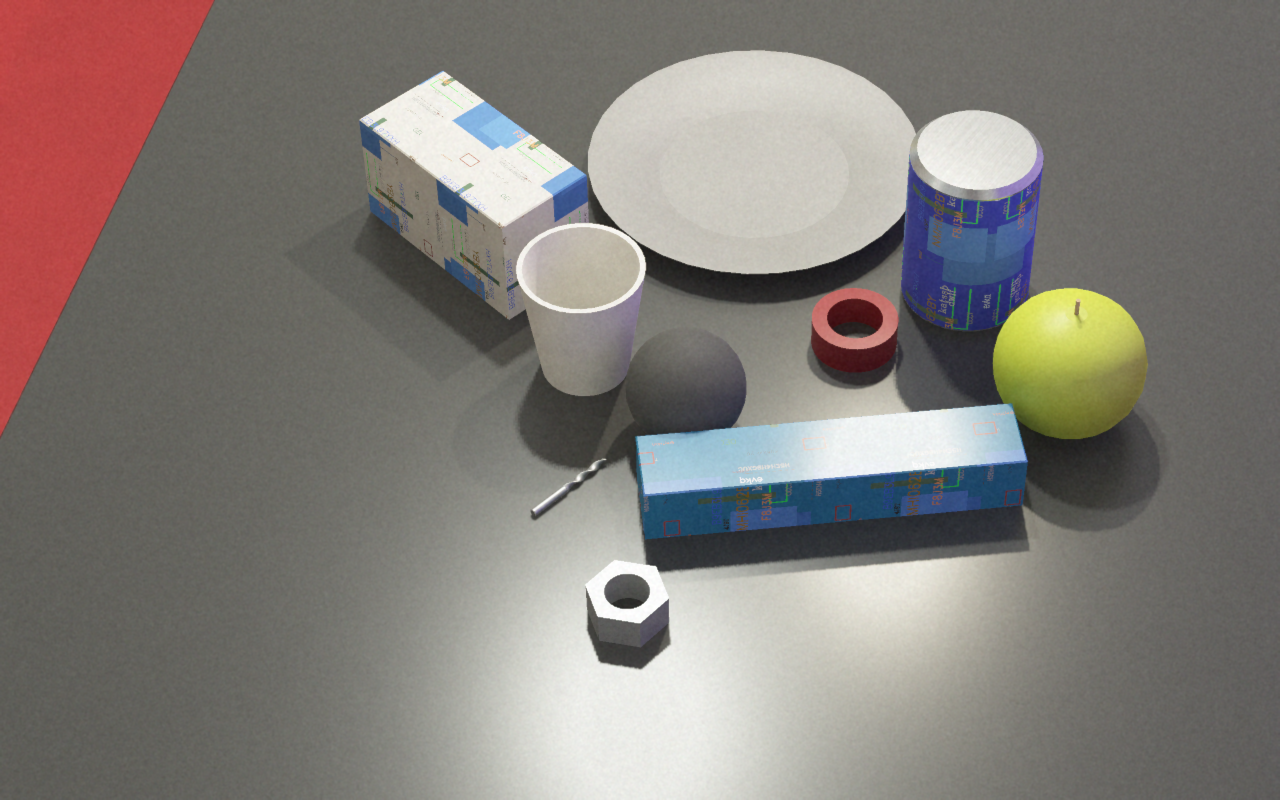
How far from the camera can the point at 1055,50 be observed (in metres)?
1.768

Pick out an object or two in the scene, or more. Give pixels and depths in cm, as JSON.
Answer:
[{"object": "cup", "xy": [582, 282], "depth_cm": 157.6}]

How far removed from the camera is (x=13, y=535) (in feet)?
4.943

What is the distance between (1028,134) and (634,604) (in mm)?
347

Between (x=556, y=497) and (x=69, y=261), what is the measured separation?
1322 mm

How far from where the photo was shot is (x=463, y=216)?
5.205 feet

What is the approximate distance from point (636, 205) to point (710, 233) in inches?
1.89

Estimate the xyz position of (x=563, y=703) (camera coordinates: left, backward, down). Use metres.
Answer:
(0.039, -1.421, 0.155)

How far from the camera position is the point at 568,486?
1.518 m

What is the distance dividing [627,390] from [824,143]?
0.887ft

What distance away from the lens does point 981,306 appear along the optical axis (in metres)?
1.578

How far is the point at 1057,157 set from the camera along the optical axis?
1.698 metres

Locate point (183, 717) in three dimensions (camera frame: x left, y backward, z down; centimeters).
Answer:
(23.3, -142.0, 16.2)

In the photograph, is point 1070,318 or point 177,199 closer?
point 1070,318

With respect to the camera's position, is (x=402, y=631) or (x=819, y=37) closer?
(x=402, y=631)

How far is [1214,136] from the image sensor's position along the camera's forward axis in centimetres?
170.9

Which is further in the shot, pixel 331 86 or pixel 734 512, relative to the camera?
pixel 331 86

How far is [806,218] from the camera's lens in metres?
1.660
